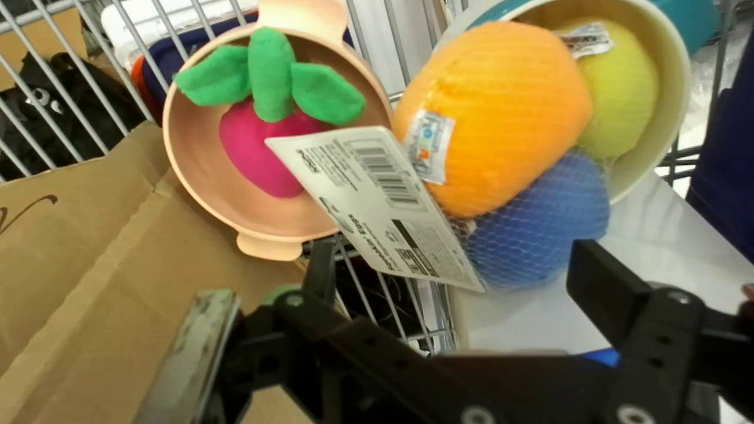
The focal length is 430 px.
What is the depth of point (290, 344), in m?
0.109
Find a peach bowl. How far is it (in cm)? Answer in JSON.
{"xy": [194, 141], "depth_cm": 23.1}
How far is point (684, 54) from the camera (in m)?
0.196
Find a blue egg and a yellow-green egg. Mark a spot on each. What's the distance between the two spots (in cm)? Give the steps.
Blue egg: at (536, 223), depth ≈ 18.7 cm
Yellow-green egg: at (618, 89), depth ≈ 19.9 cm
Offset across the image ≈ 7.4 cm
Depth offset = 19.9 - 18.7 = 1.2 cm
Distance = √(offset across the image² + depth offset²) = √(7.4² + 1.2²) = 7.5 cm
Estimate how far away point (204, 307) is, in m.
0.109
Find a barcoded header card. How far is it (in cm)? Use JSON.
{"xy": [377, 206], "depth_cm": 18.9}
